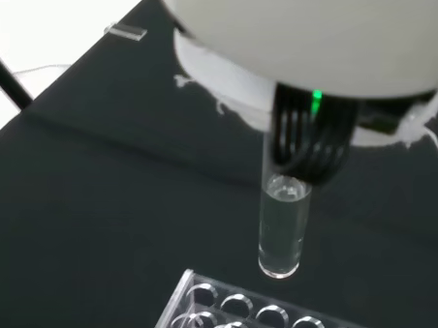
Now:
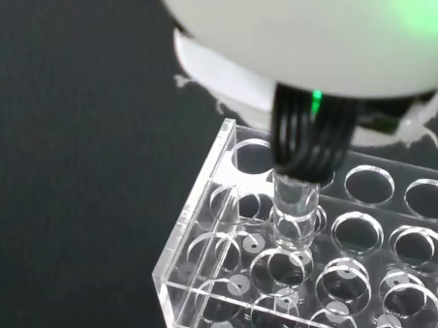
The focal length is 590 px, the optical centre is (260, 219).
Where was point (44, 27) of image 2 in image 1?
[66, 178]
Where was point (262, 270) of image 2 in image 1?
out of view
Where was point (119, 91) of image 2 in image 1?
[117, 230]
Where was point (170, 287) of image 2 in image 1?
out of view
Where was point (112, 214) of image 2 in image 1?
[106, 322]
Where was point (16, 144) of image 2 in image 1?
[41, 267]
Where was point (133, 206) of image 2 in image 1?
[120, 317]
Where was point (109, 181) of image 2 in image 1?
[105, 298]
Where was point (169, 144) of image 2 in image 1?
[149, 272]
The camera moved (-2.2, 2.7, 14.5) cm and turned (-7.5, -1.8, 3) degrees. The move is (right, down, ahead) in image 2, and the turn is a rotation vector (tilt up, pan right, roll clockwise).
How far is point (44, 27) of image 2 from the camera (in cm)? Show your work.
Match in image 1: (66, 178)
Lens distortion: small
Corrected for the turn = (66, 178) rotated by (7.5, 1.8, -3) degrees = (79, 110)
Shift in y = 110 − 27 = 83 px
Pixels from centre = 110 − 219 = -109 px
Depth = (focal length × move down − pixels from centre × move ahead) / shift = (590 × 2.7 − (-109) × 14.5) / 83 = (1593 − (-1580.5)) / 83 = 3173.5 / 83 = 38.2 cm
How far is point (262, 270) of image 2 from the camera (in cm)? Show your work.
Match in image 1: out of view, so can't triangulate
Estimated depth ≈ 28.1 cm
